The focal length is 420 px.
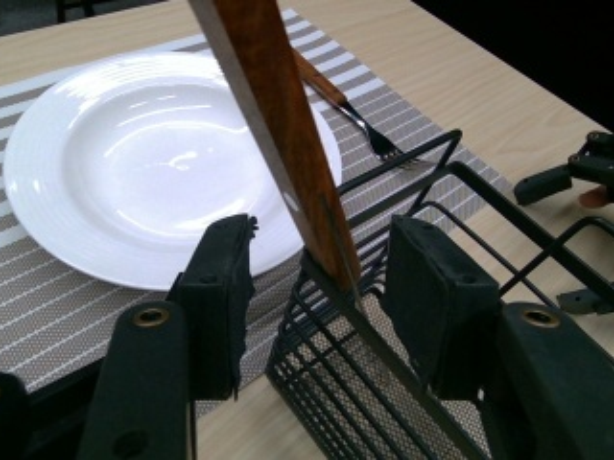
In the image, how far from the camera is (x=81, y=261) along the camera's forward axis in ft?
0.688

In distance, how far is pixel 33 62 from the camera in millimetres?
341

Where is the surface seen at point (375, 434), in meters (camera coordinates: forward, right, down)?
(0.221, 0.036, 0.108)

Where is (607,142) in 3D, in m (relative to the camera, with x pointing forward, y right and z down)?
(0.312, 0.218, -0.064)

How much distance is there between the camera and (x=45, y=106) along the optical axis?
26.7cm

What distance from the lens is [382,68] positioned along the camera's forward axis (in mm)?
428

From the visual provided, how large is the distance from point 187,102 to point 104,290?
15.8 centimetres

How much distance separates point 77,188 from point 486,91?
39.5 centimetres

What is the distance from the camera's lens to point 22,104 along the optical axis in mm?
311

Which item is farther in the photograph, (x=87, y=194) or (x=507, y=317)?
(x=87, y=194)

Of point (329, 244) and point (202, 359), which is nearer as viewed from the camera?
point (202, 359)

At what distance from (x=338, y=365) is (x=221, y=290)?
0.593 feet

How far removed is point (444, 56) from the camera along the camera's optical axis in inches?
18.22

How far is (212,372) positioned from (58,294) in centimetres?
19.9

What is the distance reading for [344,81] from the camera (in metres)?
0.401

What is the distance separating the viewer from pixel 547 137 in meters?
0.409

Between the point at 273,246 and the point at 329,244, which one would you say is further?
the point at 273,246

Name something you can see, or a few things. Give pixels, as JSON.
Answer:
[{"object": "brown wooden utensil handle", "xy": [279, 123]}]
